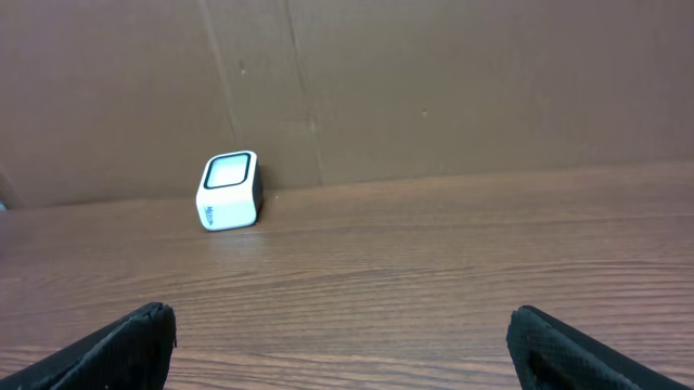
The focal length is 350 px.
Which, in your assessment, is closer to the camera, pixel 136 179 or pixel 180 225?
pixel 180 225

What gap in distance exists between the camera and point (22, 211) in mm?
797

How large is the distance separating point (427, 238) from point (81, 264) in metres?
0.515

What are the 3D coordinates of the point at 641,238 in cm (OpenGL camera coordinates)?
(33.5, -5.1, -39.2)

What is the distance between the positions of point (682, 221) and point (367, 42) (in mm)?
472

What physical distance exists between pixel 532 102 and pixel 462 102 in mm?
107

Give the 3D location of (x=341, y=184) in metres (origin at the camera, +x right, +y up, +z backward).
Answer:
(-0.005, 0.017, -0.661)

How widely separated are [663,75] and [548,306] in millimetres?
429

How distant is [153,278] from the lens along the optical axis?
46.6 centimetres

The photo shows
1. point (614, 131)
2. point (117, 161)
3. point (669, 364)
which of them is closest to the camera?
point (669, 364)

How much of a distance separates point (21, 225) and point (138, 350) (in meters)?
0.891

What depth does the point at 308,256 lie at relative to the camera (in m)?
0.462

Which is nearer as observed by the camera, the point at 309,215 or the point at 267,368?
the point at 267,368

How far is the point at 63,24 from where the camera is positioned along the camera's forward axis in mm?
613

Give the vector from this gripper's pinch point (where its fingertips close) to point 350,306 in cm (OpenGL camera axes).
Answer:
(0.7, -8.2, -27.2)

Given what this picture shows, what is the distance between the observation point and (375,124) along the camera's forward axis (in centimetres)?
60.2

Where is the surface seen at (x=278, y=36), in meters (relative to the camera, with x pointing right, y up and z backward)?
(-0.106, 0.254, -0.566)

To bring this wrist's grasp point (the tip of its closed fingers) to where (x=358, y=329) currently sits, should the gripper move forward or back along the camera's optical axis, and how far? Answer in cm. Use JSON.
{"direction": "forward", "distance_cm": 24.1}

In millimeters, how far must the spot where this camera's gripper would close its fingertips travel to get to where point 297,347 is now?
261

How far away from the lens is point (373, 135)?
612 mm

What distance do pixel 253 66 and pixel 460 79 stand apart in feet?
1.118

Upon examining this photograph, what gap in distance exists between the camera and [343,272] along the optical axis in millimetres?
419

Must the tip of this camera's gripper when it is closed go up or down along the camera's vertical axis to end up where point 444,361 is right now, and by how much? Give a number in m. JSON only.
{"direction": "down", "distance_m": 0.105}

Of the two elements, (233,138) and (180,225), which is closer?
(180,225)

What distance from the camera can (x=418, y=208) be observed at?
1.750ft

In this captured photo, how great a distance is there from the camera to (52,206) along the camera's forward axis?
2.609ft

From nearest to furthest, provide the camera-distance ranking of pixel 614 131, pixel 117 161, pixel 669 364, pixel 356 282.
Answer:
pixel 669 364
pixel 356 282
pixel 614 131
pixel 117 161
